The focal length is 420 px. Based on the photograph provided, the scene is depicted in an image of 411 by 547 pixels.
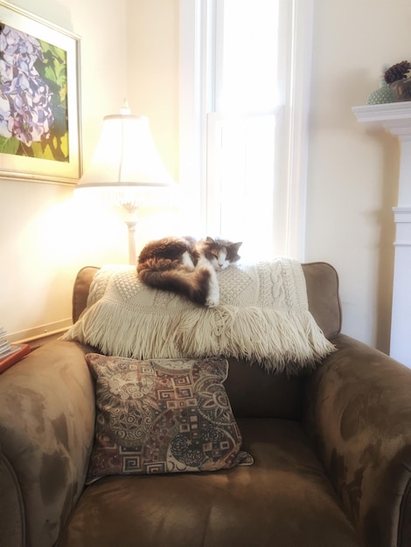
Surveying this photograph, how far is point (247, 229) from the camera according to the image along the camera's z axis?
6.72 ft

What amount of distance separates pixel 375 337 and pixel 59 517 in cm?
140

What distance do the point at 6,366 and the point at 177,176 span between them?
3.91ft

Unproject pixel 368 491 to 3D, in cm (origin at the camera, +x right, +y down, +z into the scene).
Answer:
(36, 48, 93)

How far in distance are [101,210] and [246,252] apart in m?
0.73

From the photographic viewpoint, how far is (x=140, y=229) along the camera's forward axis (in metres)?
2.13

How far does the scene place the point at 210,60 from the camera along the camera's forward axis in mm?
2016

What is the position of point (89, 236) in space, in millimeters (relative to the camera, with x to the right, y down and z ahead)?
(-544, -174, 1982)

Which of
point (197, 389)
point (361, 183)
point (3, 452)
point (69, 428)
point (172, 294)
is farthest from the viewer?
point (361, 183)

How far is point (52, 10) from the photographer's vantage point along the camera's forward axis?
66.3 inches

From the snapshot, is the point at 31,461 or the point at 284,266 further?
the point at 284,266

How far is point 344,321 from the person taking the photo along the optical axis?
72.9 inches

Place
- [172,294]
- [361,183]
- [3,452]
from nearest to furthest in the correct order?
1. [3,452]
2. [172,294]
3. [361,183]

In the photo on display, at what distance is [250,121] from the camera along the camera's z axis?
6.57ft

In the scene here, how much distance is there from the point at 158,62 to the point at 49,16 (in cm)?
54

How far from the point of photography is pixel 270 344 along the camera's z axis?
1403 mm

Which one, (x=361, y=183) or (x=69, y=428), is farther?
(x=361, y=183)

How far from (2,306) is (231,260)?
0.86 m

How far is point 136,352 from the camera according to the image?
4.66ft

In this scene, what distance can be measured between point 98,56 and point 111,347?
136 centimetres

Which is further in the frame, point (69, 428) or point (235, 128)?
point (235, 128)

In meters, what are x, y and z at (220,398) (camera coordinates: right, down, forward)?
(0.05, 0.38, 1.26)

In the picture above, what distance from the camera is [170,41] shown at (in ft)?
6.57
